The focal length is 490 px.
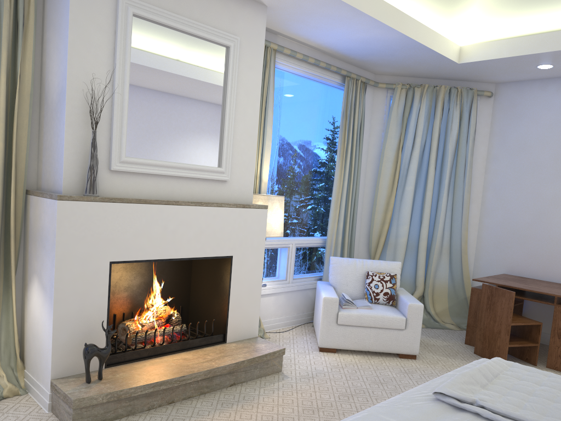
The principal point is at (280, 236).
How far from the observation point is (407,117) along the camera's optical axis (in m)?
4.88

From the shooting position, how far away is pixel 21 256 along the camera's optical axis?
2802mm

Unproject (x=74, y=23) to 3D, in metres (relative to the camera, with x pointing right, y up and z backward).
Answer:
(-1.05, 1.09, -2.48)

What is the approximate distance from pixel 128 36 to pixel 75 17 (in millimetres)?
278

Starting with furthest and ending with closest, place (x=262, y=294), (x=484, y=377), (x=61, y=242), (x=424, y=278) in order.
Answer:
(x=424, y=278) → (x=262, y=294) → (x=61, y=242) → (x=484, y=377)

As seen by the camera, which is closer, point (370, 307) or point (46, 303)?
point (46, 303)

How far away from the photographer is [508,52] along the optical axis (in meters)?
4.04

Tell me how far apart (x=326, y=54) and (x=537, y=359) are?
3.16 meters

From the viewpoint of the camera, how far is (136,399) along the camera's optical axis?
102 inches

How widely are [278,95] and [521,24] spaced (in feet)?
6.85

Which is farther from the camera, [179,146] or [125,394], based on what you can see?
[179,146]

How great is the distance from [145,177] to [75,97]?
57 centimetres

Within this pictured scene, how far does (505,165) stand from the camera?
16.0 feet

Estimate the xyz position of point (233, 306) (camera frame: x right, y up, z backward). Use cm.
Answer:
(-33, -48, -334)

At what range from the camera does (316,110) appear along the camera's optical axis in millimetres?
4518

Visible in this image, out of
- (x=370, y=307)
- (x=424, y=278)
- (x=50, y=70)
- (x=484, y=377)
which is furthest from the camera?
(x=424, y=278)

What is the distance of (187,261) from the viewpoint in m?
3.58

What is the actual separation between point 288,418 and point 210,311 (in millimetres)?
1068

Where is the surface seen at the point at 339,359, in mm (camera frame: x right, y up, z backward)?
(455, -939, -3715)

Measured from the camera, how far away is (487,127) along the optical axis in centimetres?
497

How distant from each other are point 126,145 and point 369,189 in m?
2.94

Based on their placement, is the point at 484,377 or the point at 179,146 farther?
the point at 179,146

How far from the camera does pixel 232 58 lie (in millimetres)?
3161
